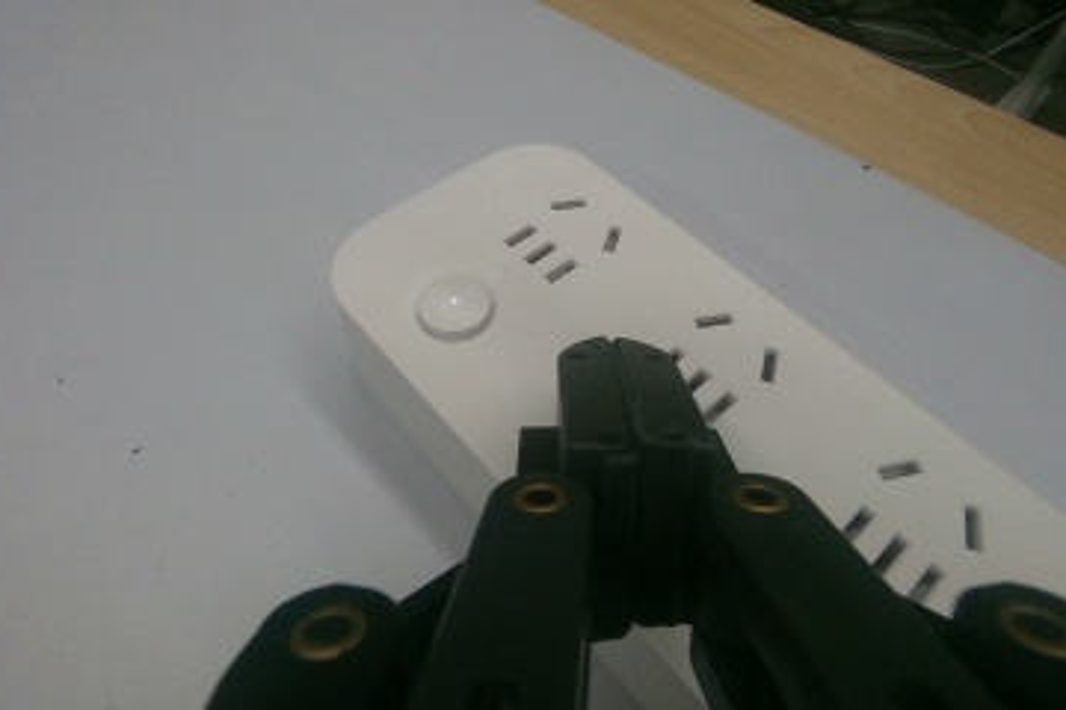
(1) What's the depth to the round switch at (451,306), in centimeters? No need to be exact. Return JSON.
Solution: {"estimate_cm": 13}
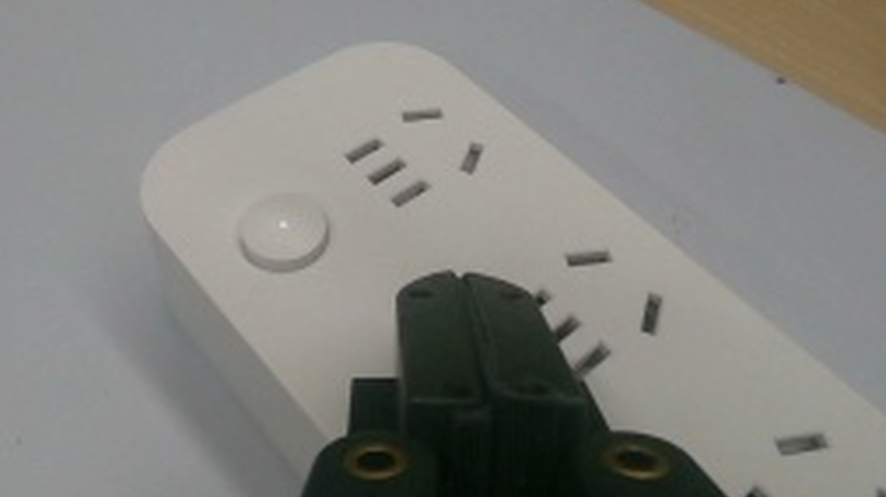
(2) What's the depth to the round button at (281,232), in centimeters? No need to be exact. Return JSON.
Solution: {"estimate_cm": 13}
